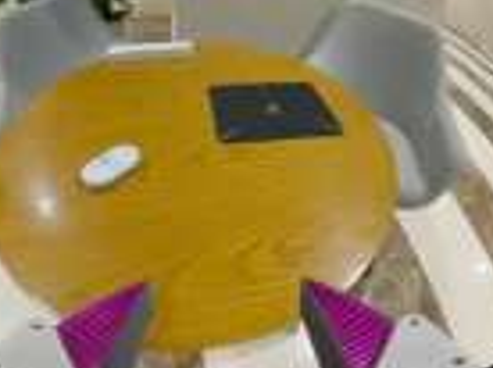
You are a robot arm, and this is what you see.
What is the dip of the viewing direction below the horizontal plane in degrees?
~47 deg
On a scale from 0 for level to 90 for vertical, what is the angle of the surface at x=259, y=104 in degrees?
~1 deg
